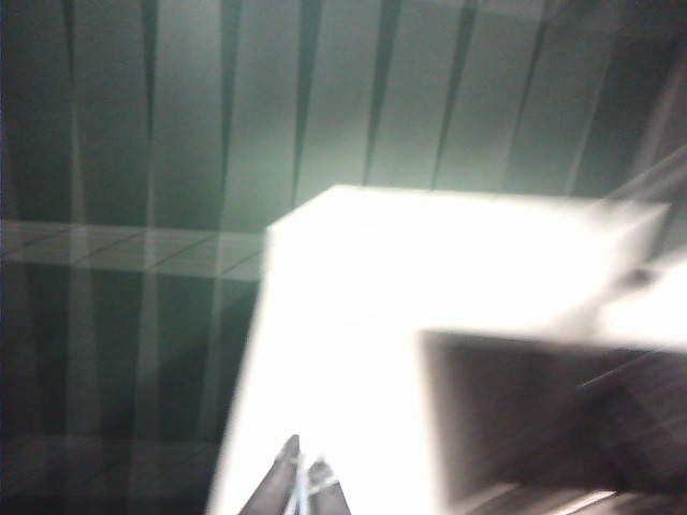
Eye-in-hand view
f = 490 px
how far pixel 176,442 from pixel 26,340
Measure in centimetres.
22.5 centimetres
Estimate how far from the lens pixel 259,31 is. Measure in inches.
19.0 inches
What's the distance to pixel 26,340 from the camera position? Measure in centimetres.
59.1 centimetres
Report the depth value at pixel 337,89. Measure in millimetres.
504 millimetres
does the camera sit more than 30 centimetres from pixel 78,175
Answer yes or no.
yes
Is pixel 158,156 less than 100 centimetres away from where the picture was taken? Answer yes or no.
yes
